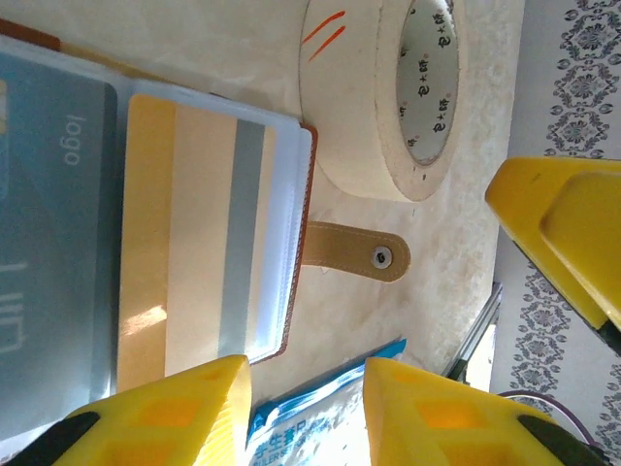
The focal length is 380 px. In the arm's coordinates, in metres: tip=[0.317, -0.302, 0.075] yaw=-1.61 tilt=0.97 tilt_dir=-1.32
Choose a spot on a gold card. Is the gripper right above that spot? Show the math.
Gold card: pixel (194, 234)
Going straight down, the gripper lands at: (185, 325)
Offset right in the picture ≈ 0.005 m
Offset up in the picture ≈ 0.029 m
Picture right, in the arm's axes = (cos(yaw), sin(yaw)) = (cos(-1.61), sin(-1.61)) = (-0.039, -0.999)
Picture up, in the arm's axes = (-sin(yaw), cos(yaw)) = (0.999, -0.039)
Move = offset right × picture right + offset up × picture up = 0.005 × (-0.039, -0.999) + 0.029 × (0.999, -0.039) = (0.029, -0.006) m
Target = tip + move = (0.317, -0.302) + (0.029, -0.006) = (0.346, -0.308) m
Length of the move = √(0.029² + (-0.006)²) = 0.030 m
Lined up (within 0.02 m)? 0.030 ≥ 0.02, so no
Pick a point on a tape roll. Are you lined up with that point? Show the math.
Tape roll: pixel (389, 98)
Going straight down, the gripper lands at: (185, 325)
Offset right in the picture ≈ 0.080 m
Offset up in the picture ≈ 0.074 m
Picture right, in the arm's axes = (cos(yaw), sin(yaw)) = (cos(-1.61), sin(-1.61)) = (-0.039, -0.999)
Picture up, in the arm's axes = (-sin(yaw), cos(yaw)) = (0.999, -0.039)
Move = offset right × picture right + offset up × picture up = 0.080 × (-0.039, -0.999) + 0.074 × (0.999, -0.039) = (0.071, -0.083) m
Target = tip + move = (0.317, -0.302) + (0.071, -0.083) = (0.388, -0.385) m
Length of the move = √(0.071² + (-0.083)²) = 0.109 m
Lined up (within 0.02 m)? 0.109 ≥ 0.02, so no
